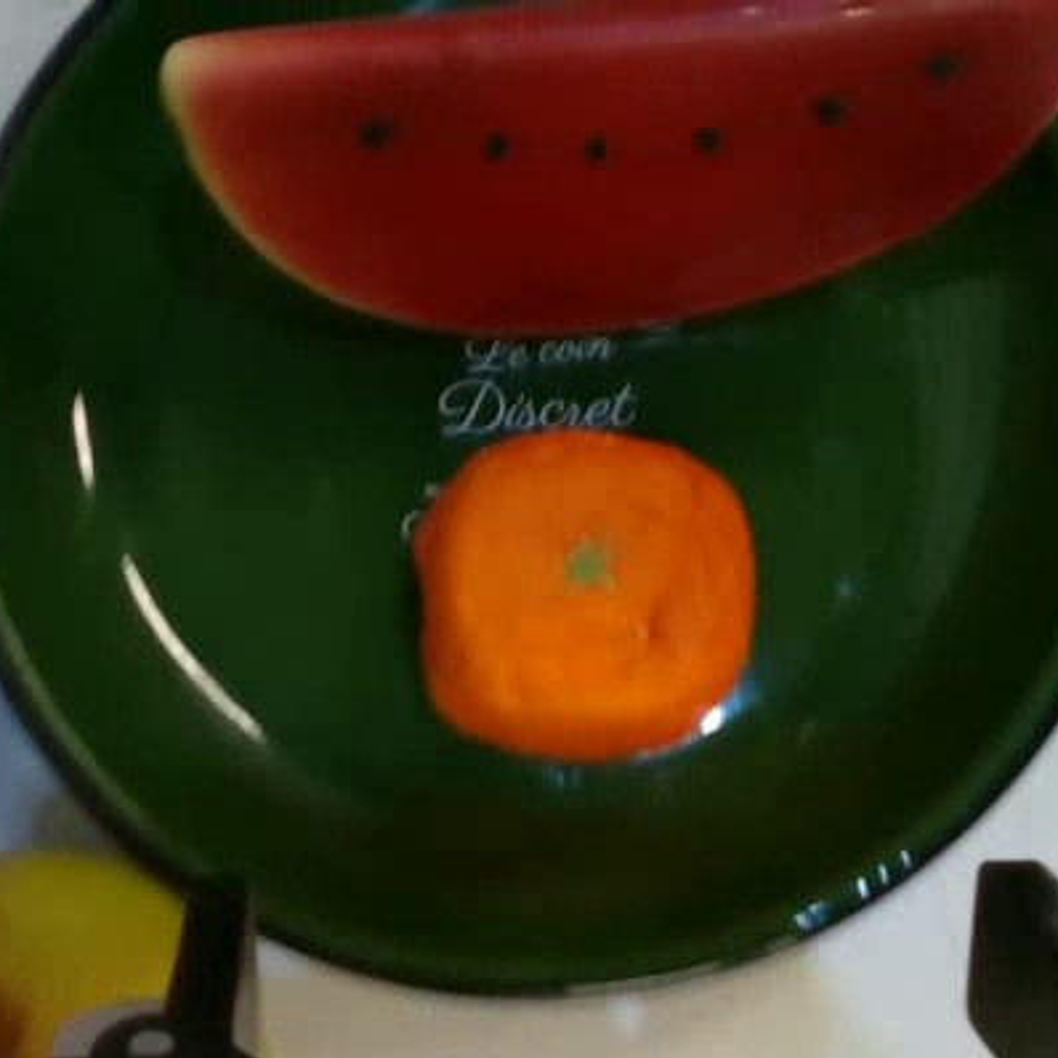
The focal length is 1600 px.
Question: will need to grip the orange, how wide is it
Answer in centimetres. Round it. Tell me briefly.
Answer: roughly 6 centimeters

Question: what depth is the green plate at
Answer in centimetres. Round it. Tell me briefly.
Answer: I'd say 33 centimeters.

